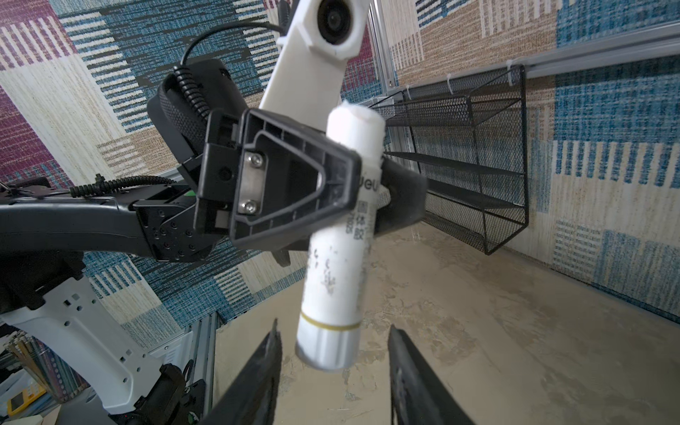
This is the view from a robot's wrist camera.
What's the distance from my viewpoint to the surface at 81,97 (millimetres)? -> Around 498 millimetres
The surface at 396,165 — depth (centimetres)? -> Around 9.2 centimetres
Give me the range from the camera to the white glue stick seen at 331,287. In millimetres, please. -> Around 85 millimetres
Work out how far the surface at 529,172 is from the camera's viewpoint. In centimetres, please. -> Around 49.4 centimetres
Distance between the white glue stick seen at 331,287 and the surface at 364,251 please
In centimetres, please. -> Around 1.7 centimetres
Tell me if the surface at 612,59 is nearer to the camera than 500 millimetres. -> Yes
